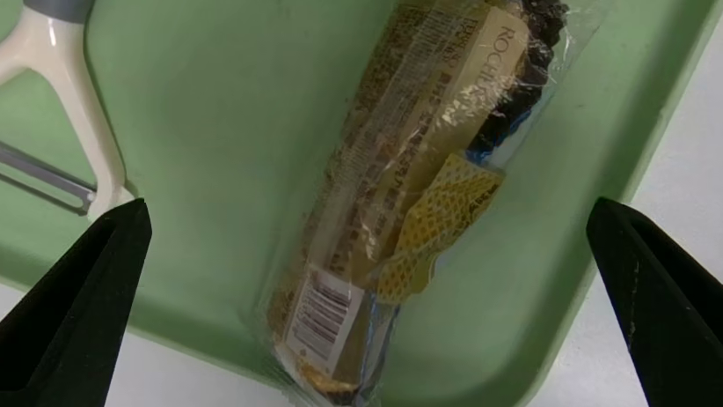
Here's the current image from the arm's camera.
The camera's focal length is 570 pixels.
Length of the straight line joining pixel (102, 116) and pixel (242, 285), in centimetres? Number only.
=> 6.9
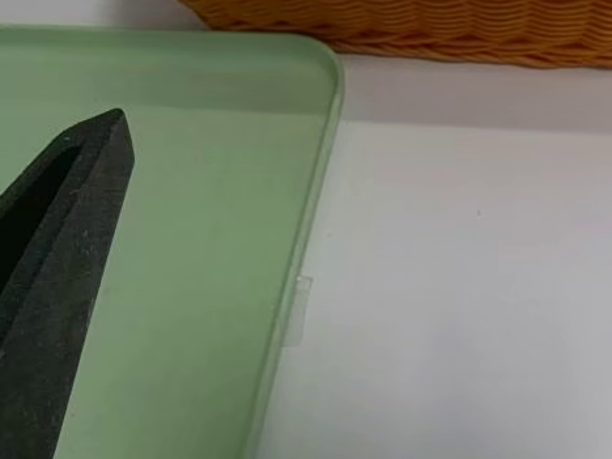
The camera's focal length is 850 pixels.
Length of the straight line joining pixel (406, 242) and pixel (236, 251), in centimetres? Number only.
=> 7.1
